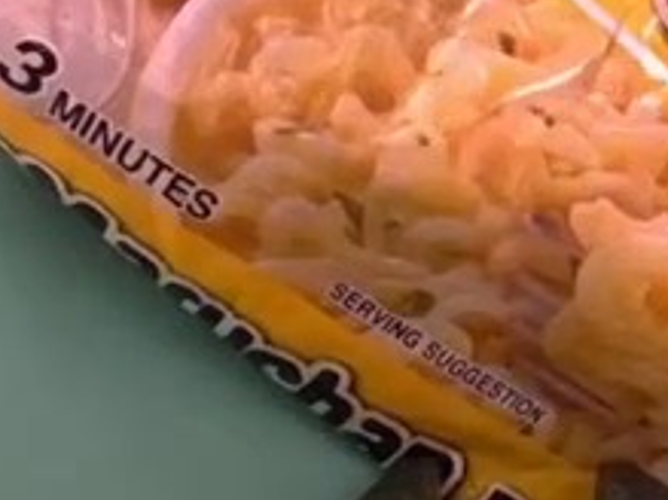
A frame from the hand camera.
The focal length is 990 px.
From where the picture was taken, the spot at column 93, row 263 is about 0.105 metres away.
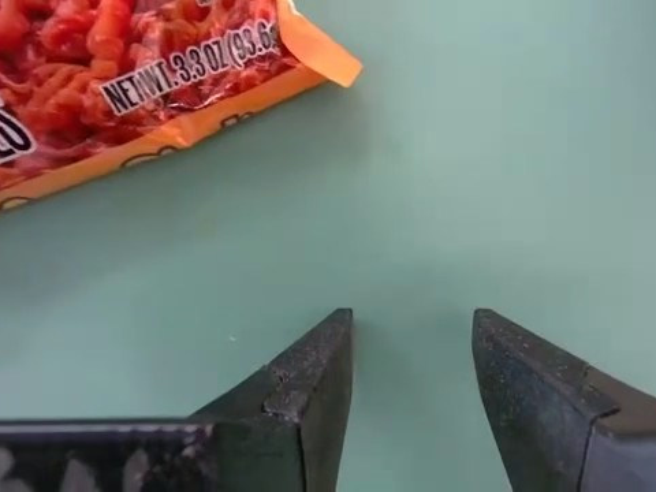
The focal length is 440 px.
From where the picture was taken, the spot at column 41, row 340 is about 0.115 metres away.
